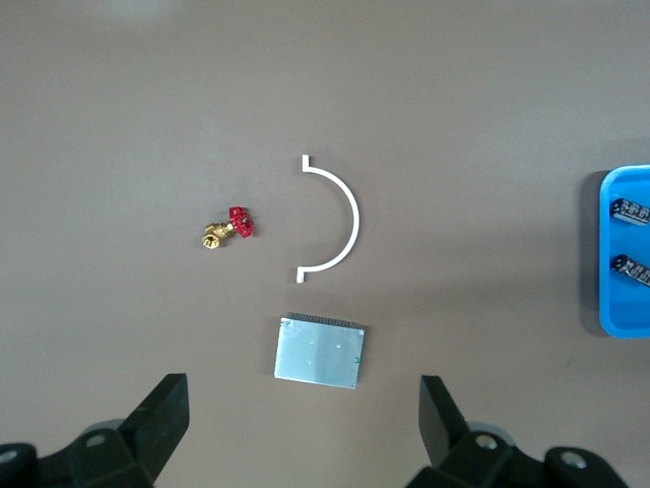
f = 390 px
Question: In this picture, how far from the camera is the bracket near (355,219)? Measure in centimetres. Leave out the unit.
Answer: 61.2

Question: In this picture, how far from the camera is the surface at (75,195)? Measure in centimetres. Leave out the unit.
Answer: 63.7

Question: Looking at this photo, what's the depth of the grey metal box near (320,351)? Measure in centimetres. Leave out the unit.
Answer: 61.5

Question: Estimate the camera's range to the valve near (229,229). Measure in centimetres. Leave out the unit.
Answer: 60.8

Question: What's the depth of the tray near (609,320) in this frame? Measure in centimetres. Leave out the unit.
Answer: 59.8

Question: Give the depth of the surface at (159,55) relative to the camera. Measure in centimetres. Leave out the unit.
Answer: 60.9

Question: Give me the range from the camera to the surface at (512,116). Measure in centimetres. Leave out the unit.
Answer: 60.3

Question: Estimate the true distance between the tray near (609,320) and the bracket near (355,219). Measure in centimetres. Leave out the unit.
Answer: 41.9

